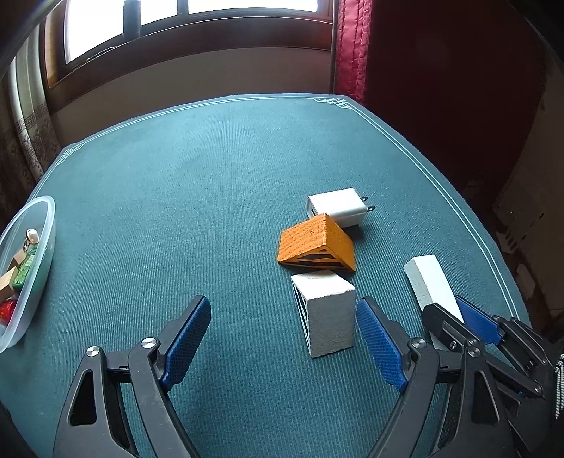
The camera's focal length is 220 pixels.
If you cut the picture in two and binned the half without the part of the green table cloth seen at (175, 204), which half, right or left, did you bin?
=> Right.
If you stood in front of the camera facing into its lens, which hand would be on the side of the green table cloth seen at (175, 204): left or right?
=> Right.
